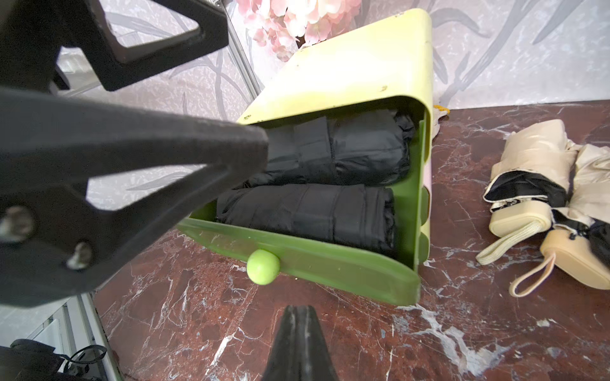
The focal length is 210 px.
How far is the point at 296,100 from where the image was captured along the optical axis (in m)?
0.199

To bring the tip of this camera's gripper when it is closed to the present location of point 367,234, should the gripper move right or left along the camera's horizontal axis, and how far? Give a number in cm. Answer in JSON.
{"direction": "right", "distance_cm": 3.9}

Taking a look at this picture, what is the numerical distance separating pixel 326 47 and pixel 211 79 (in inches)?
22.07

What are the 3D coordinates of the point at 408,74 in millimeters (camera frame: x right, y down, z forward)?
(80, -79, 154)

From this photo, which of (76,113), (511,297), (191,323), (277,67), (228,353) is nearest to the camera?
(76,113)

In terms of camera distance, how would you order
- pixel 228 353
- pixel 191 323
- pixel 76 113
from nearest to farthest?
pixel 76 113 → pixel 228 353 → pixel 191 323

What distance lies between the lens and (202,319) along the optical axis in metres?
0.343

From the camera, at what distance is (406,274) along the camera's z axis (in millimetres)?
93

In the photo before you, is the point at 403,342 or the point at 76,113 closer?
the point at 76,113

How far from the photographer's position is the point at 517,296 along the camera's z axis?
0.211 metres

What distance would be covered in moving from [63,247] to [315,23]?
0.345 m

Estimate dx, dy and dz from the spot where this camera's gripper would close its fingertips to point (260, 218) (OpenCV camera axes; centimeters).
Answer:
(-2.9, -3.1, 7.0)

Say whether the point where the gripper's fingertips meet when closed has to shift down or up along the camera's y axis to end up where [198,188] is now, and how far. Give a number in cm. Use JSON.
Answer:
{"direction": "up", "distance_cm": 5.2}

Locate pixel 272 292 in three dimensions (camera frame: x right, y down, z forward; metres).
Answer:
(-0.040, 0.145, 0.330)

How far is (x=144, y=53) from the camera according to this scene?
4.66 inches

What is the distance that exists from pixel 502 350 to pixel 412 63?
25.7 cm

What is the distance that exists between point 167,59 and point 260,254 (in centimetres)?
12.5

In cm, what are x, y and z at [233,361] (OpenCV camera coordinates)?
(-8.4, 20.8, 28.2)

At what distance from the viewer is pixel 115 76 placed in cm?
12.0

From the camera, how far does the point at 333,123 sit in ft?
0.587

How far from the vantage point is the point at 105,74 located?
0.118m

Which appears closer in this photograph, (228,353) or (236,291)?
(228,353)

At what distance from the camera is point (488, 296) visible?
23.4cm

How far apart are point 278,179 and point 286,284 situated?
19.4cm

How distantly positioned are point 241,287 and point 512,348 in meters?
0.335

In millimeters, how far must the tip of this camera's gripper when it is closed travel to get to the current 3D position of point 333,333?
205

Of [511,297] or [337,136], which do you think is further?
[511,297]
